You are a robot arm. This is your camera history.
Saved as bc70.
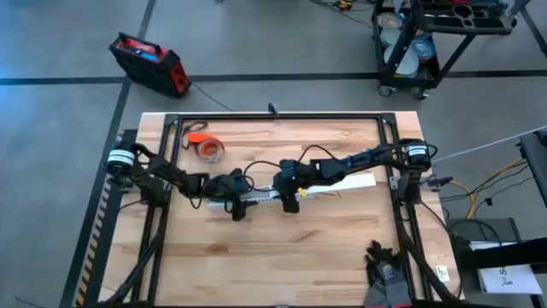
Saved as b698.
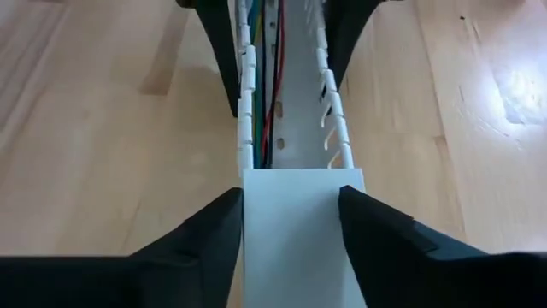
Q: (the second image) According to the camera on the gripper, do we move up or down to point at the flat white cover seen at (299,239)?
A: Down.
